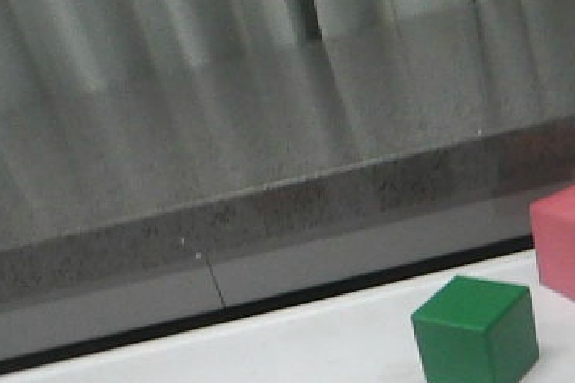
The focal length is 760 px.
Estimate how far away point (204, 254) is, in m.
0.519
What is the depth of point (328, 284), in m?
0.551
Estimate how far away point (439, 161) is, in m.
0.504
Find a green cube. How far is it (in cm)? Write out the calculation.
Position in the image: (473, 329)
Opposite edges: (419, 348), (535, 329)
Apparent size = √((535 − 419)² + (348 − 329)²) = 118 px
True size ≈ 6.4 cm
Distance = focal length × true size ÷ apparent size = 760 × 6.4 ÷ 118 = 41.2 cm
